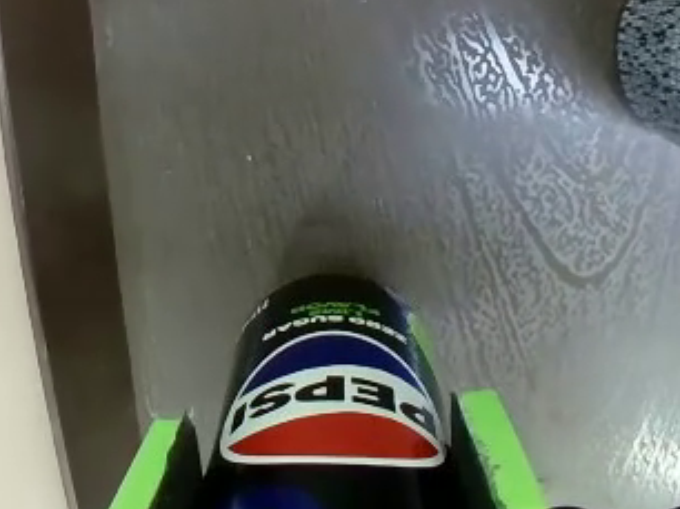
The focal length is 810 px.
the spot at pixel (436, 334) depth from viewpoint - 23 centimeters
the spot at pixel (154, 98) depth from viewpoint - 21 centimeters
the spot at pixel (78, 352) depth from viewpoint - 22 centimeters
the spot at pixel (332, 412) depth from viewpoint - 15 centimeters
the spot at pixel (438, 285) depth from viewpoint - 23 centimeters
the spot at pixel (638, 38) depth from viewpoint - 18 centimeters
